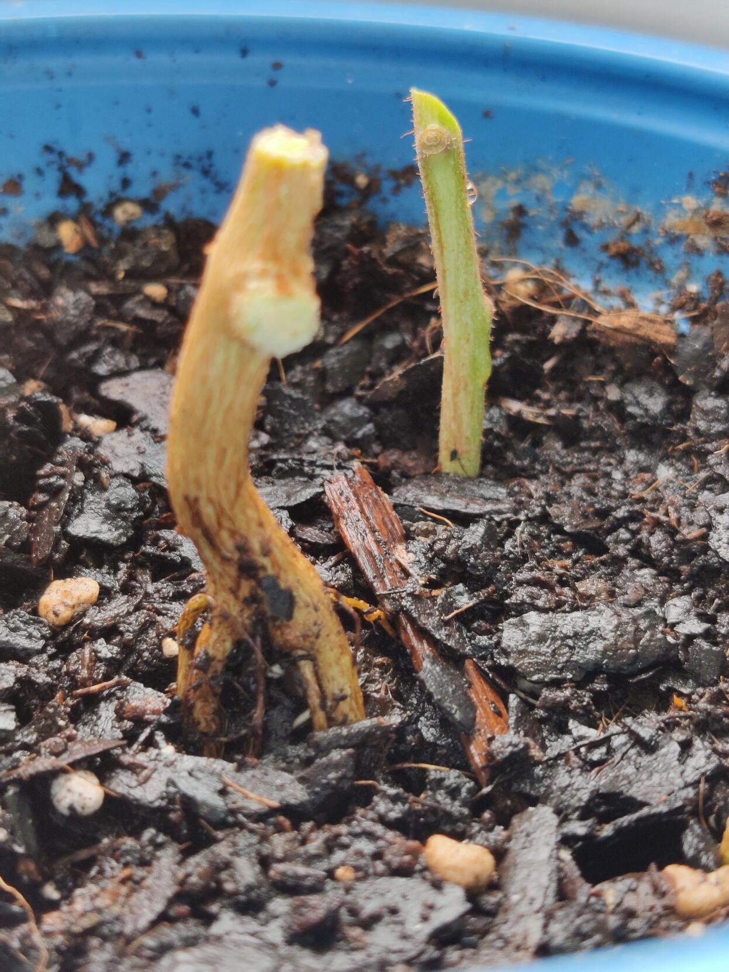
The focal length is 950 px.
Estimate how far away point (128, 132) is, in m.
0.123
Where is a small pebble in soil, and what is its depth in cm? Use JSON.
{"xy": [460, 862], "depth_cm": 7.2}
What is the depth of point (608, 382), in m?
0.114
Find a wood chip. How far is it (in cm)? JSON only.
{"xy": [391, 576], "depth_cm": 9.3}
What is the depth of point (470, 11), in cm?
12.5
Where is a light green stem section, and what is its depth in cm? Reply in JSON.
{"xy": [454, 284], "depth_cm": 9.4}
